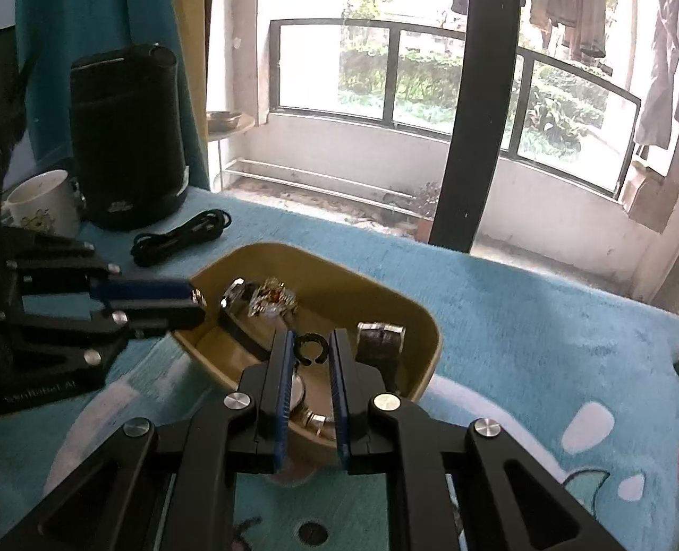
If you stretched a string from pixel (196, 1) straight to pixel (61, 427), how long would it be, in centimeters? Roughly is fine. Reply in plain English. Somewhere around 50 cm.
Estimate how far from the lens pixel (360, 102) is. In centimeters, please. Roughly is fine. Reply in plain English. Depth: 169 cm.
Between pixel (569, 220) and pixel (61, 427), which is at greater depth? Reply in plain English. Pixel (569, 220), by depth.
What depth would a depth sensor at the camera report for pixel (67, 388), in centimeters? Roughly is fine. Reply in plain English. That's 9 cm.
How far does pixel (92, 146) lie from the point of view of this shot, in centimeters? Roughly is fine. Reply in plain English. Estimated at 27 cm.
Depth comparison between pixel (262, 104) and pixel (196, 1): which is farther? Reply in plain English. Pixel (262, 104) is further away.
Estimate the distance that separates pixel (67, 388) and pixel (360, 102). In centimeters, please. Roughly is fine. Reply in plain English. Best guess: 193 cm.
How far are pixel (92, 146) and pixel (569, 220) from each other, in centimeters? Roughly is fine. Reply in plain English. About 199 cm apart.
